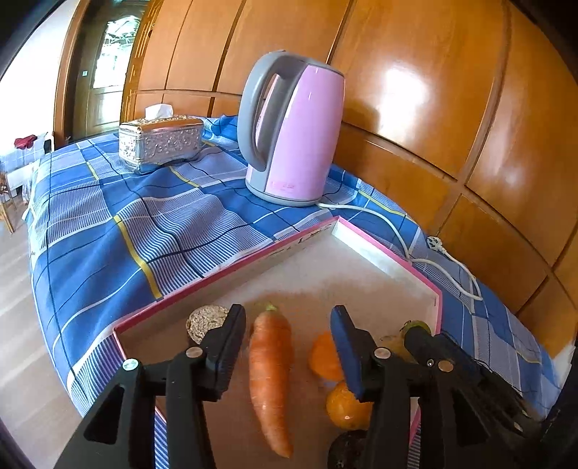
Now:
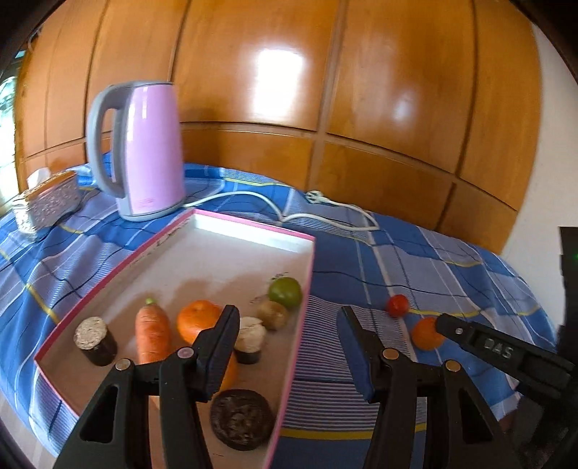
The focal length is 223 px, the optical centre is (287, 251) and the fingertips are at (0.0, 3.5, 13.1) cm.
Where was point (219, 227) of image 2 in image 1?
[358, 244]
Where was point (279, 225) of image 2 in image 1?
[411, 265]
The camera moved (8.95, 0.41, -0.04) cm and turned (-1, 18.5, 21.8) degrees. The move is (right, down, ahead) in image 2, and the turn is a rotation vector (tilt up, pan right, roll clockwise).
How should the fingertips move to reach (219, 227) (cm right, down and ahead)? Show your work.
In image 1: (358, 244)
Lens distortion: too large to triangulate
Estimated depth ≈ 31.8 cm
Right of the camera ≈ -10.1 cm
Down from the camera ≈ -3.6 cm
From the fingertips = (right, down, depth) - fingertips = (-10.1, -3.6, 31.8) - (0.0, 3.5, 13.1) = (-10.1, -7.1, 18.7) cm
Between the fingers? no
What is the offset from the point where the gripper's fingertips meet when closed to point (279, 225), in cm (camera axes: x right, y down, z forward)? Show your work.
In image 1: (411, 265)
Lens distortion: too large to triangulate
Estimated depth ≈ 35.1 cm
Right of the camera = (x - centre x) * depth / focal length = (279 - 287) * 35.1 / 223 = -1.3 cm
Down from the camera = (y - centre y) * depth / focal length = (225 - 251) * 35.1 / 223 = -4.1 cm
From the fingertips = (right, down, depth) - fingertips = (-1.3, -4.1, 35.1) - (0.0, 3.5, 13.1) = (-1.3, -7.6, 22.0) cm
Between the fingers? no
